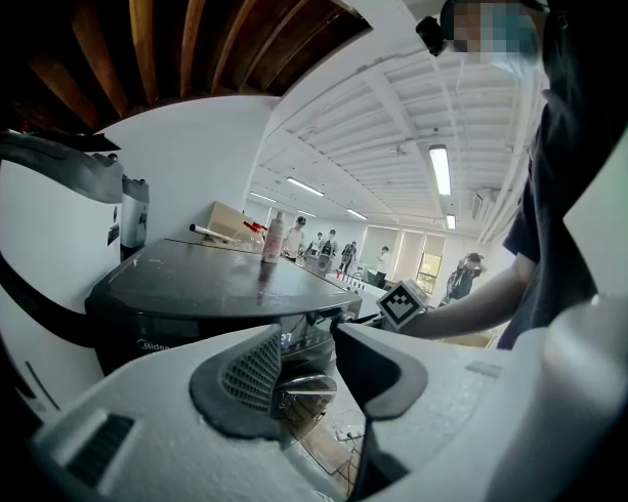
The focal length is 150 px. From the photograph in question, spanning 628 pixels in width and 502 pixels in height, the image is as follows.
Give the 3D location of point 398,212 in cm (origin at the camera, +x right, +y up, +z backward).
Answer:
(281.1, 128.7, -475.6)

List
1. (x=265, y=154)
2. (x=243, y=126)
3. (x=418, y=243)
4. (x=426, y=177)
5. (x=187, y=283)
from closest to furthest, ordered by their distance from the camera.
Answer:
1. (x=187, y=283)
2. (x=243, y=126)
3. (x=426, y=177)
4. (x=265, y=154)
5. (x=418, y=243)

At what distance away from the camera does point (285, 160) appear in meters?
3.20

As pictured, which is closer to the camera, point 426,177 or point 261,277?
point 261,277

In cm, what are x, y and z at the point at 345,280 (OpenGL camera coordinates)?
(69.9, -64.4, -334.1)

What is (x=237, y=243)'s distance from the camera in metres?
1.00

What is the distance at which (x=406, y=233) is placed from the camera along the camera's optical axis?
14.973ft

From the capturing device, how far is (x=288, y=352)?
269mm

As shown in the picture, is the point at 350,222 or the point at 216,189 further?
the point at 350,222

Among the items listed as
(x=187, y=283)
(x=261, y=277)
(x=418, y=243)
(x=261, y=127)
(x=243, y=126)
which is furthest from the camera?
(x=418, y=243)

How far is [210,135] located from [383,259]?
474.6cm

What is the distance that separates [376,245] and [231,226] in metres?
4.34

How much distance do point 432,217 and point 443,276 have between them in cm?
179.4

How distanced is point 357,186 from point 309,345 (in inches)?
160.57

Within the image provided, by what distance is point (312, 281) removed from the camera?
516mm

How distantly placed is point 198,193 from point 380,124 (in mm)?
2312

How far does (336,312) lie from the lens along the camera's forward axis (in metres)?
0.36

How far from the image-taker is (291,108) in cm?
139.1

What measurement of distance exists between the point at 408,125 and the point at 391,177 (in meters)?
1.69

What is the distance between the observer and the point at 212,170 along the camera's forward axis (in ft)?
4.00

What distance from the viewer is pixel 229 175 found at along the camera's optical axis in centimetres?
135.3

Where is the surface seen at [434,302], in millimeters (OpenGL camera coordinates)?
(3506, -1500, -3724)

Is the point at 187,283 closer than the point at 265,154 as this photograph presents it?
Yes
